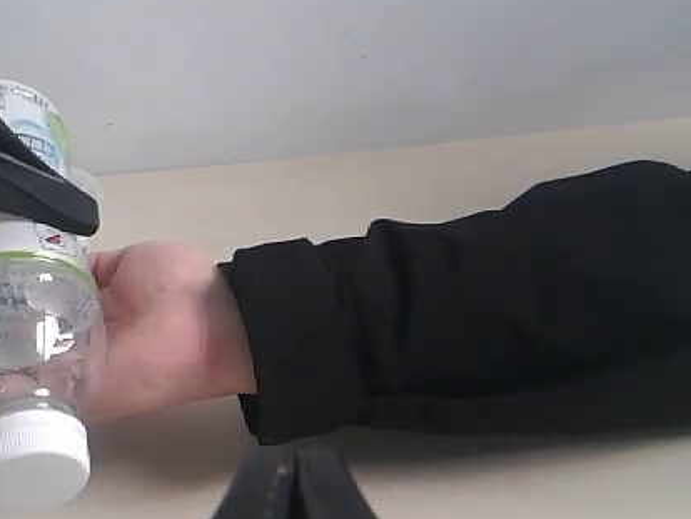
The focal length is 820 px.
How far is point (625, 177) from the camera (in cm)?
35.3
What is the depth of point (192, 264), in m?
0.34
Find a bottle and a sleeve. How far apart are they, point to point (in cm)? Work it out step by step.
Bottle: pixel (14, 321), depth ~ 25.1 cm
Sleeve: pixel (636, 296), depth ~ 32.7 cm
Difference in the image plane ~ 22.1 cm
Depth difference = 32.7 - 25.1 = 7.6 cm
Total distance = sqrt(difference in the image plane**2 + depth difference**2) = sqrt(22.1**2 + 7.6**2) = 23.4 cm
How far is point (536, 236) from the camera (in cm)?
33.8
